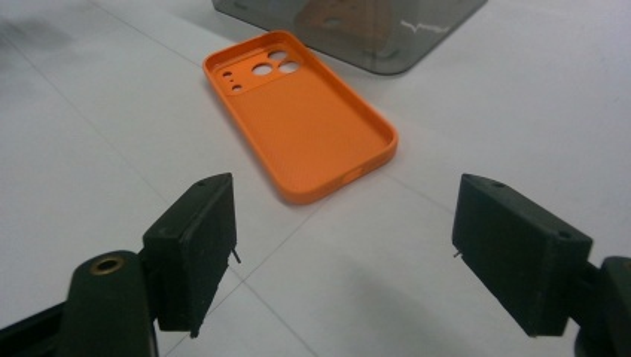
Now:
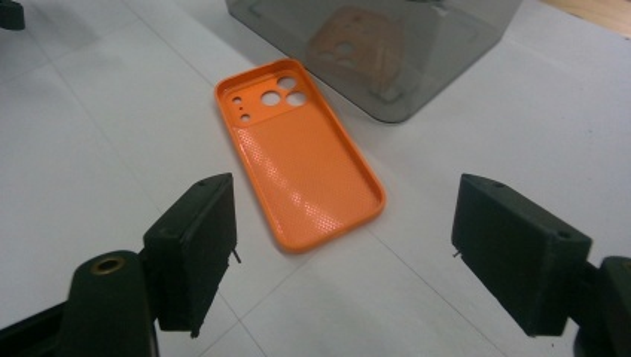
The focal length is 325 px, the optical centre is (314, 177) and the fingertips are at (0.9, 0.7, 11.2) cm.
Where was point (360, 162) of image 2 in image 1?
[365, 110]
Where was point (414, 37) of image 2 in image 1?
out of view
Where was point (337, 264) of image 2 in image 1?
[352, 208]
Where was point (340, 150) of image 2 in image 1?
[340, 104]
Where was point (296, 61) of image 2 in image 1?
[286, 32]
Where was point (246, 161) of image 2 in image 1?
[241, 124]
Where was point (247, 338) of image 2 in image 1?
[254, 299]
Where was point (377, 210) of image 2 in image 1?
[389, 148]
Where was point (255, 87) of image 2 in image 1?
[245, 61]
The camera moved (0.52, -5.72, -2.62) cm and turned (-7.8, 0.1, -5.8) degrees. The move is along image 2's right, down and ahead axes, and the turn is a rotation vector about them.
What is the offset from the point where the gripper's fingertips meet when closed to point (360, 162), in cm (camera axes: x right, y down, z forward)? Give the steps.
Match in image 1: (365, 110)
Lens distortion: small
Without the rotation = (365, 110) rotated by (7.8, -0.1, 5.8) degrees = (375, 68)
Disparity in y = 68 − 162 = -94 px
Pixels from centre = 68 − 177 = -109 px
Depth = (focal length × move down − pixels from centre × move ahead) ÷ disparity = (325 × (-5.72) − (-109) × (-2.62)) ÷ (-94) = (-1859 − 285.58) ÷ (-94) = -2144.58 ÷ (-94) = 22.8 cm
Right of the camera = (x − centre x) × depth ÷ focal length = (360 − 314) × 22.8 ÷ 325 = 3.2 cm
Down from the camera = (y − centre y) × depth ÷ focal length = (162 − 177) × 22.8 ÷ 325 = -1.1 cm
From the fingertips = (right, down, depth) − fingertips = (3.2, -1.1, 22.8) − (0.9, 0.7, 11.2) = (2.3, -1.8, 11.6) cm
Between the fingers? no
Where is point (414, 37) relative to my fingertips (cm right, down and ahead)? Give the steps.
Match in image 1: out of view, so can't triangulate
Depth ≈ 18.0 cm
Right of the camera = (x − centre x) × depth ÷ focal length = (414 − 314) × 18.0 ÷ 325 = 5.5 cm
Down from the camera = (y − centre y) × depth ÷ focal length = (37 − 177) × 18.0 ÷ 325 = -7.8 cm
From the fingertips = (right, down, depth) − fingertips = (5.5, -7.8, 18.0) − (0.9, 0.7, 11.2) = (4.6, -8.5, 6.8) cm
Between the fingers? no
